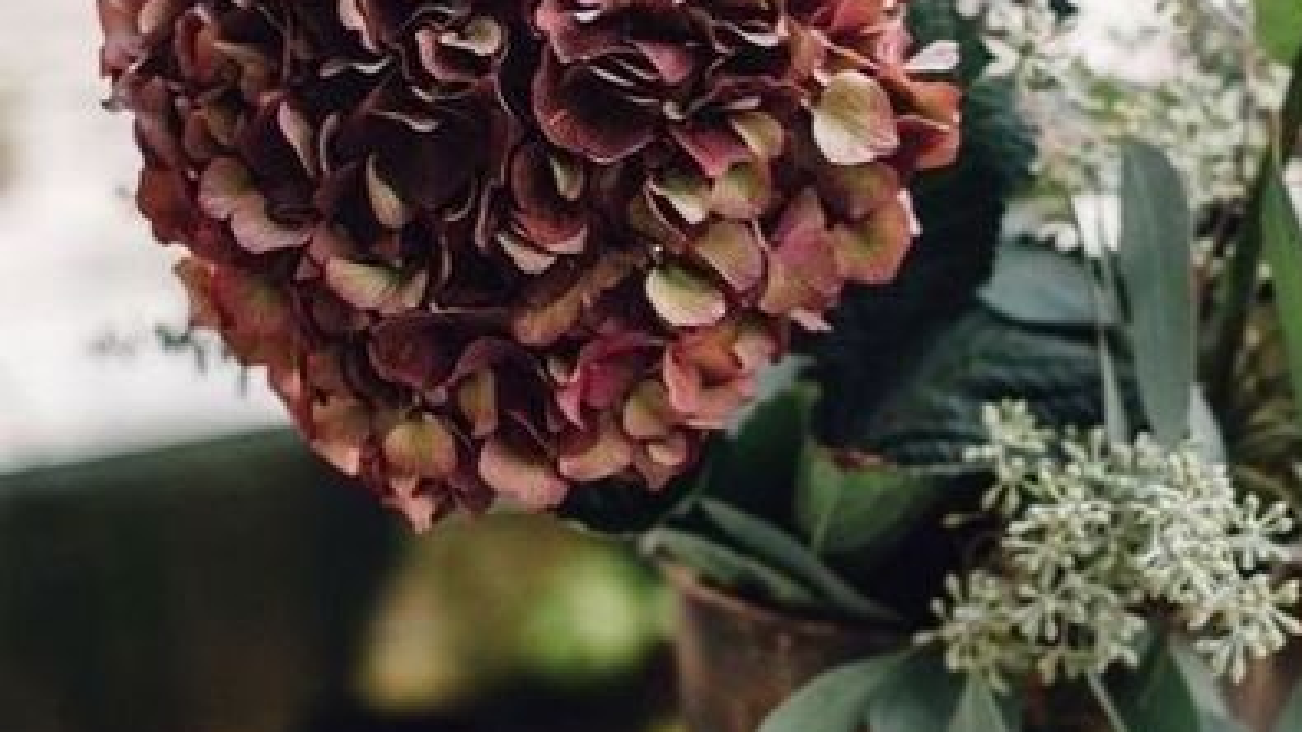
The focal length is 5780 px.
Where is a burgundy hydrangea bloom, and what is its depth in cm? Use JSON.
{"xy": [529, 80], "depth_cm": 98.5}
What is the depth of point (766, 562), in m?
1.126
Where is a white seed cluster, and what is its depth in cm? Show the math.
Location: (1112, 558)
Edge pixels: (950, 581), (1290, 565)
Size in the image = √((1290 - 950)² + (581 - 565)²) = 340 px
Real size ≈ 6.3 cm
Distance from the camera = focal length · real size / size in the image = 5780 · 6.3 / 340 = 107.1 cm
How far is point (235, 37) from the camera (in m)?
1.006
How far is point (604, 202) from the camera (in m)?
0.988
